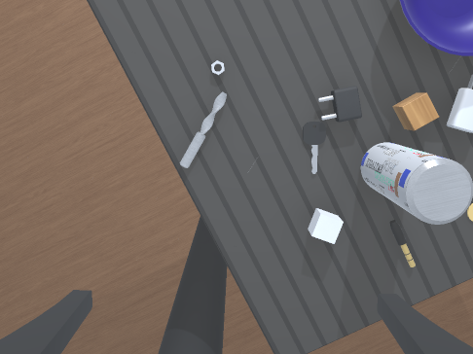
Q: Are the gripper and the drill bit @ (204,129) aligned to within 1 in?
A: No
B: Yes
A: A
Q: So is the charger @ (344,104) left of the fingers, or right of them?
A: right
B: left
A: A
Q: How far are the tips of the gripper jaws from the block @ (416,111)?
A: 7.6 in
B: 25.0 in
C: 13.8 in
D: 45.4 in
A: C
Q: Is the key @ (314,139) positioned to the left or right of the gripper in this frame?
A: left
B: right
A: B
